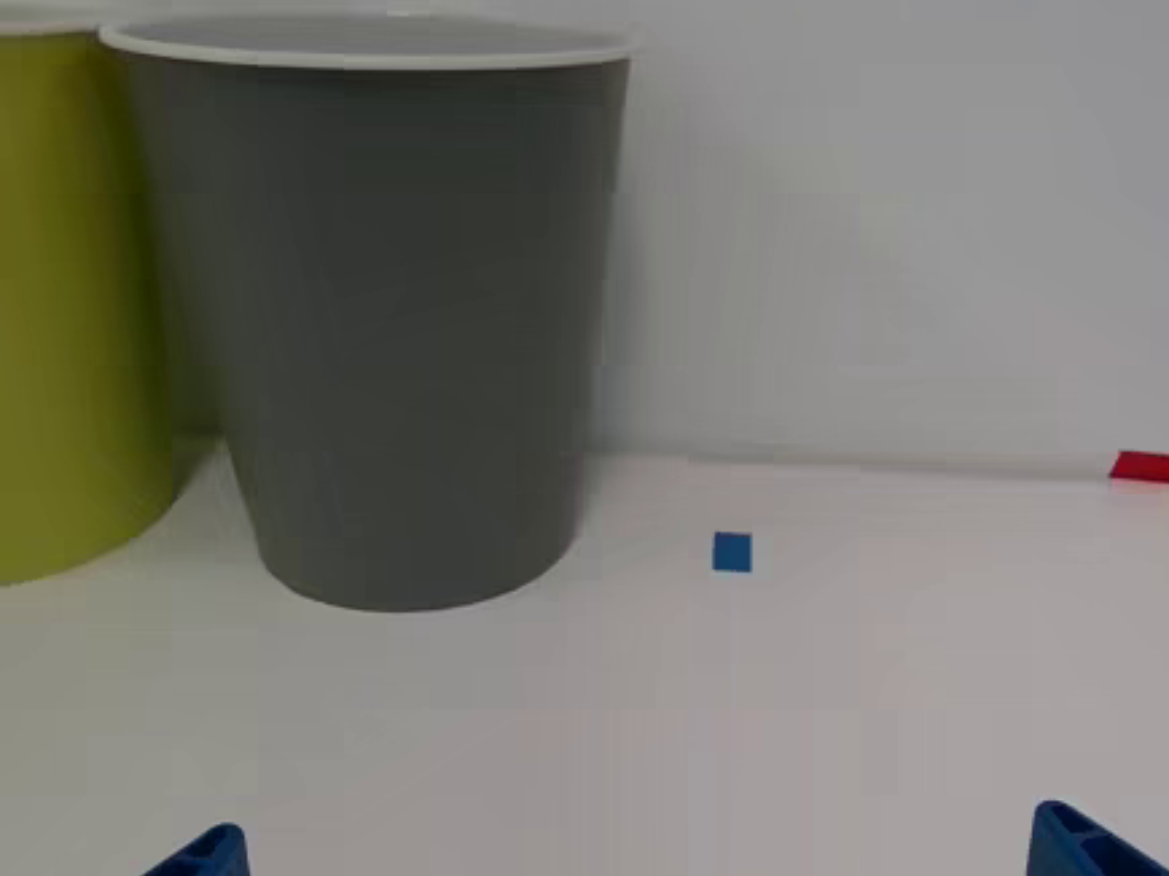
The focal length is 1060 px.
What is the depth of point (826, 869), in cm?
35.3
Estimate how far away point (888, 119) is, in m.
0.522
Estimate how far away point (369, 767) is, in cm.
38.6
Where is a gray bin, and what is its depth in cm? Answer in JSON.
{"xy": [404, 313], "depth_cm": 39.1}
